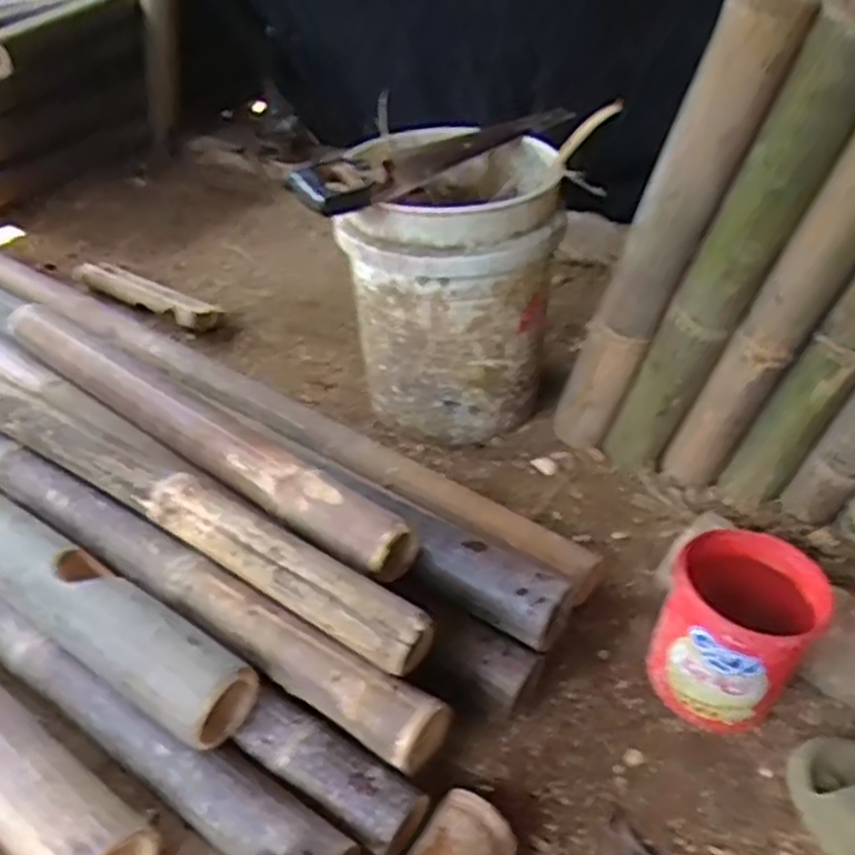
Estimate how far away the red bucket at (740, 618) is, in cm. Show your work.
Edges: (780, 539), (688, 722)
Physical size ~ 20.9 cm
Size in pixels = sqrt((780 - 688)**2 + (722 - 539)**2) = 205 px
Focal length ~ 810 px
Depth = focal length * physical size / size in pixels = 810 * 20.9 / 205 = 82.6 cm
